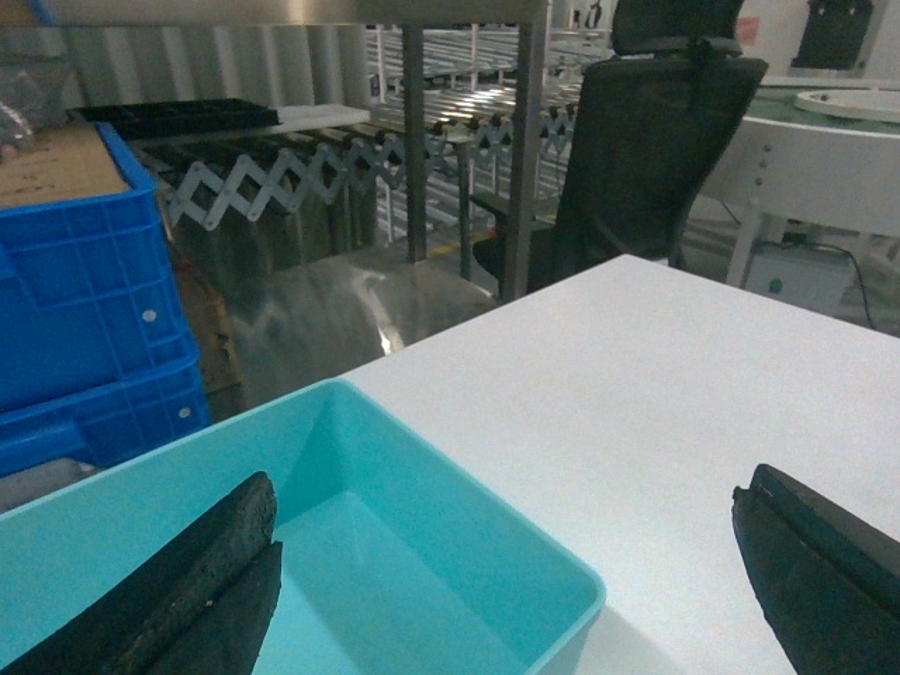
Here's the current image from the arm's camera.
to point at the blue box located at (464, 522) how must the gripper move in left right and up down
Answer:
0.01 m left, 0.18 m down.
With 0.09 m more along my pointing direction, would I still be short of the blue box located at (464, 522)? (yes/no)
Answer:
Yes.
